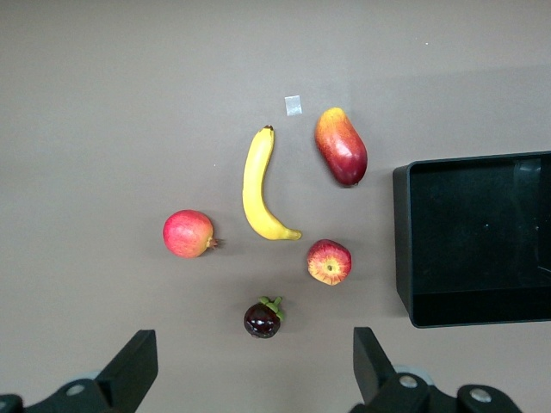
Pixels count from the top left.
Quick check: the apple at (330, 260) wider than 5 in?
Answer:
No
